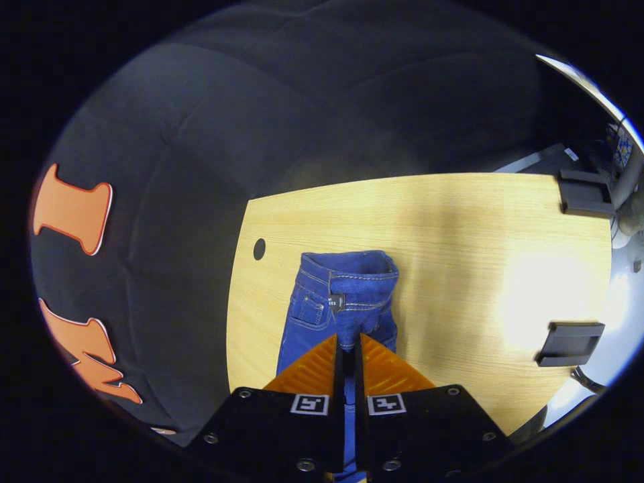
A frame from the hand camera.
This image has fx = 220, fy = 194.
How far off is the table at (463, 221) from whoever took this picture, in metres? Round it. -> 0.21 m or so.
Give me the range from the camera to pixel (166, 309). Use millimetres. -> It's 425 mm away.
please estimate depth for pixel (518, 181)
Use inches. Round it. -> Around 6 in.
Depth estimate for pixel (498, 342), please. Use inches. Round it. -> About 6 in from the camera.
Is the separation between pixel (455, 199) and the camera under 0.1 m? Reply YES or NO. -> NO
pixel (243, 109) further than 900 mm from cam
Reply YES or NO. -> NO
